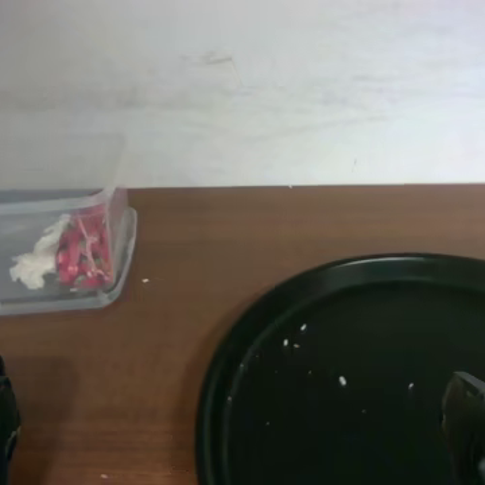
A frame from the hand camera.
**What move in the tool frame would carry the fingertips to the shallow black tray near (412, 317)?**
15.2 cm right, 14.6 cm down, 23.4 cm forward

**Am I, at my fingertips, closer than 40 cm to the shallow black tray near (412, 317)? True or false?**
True

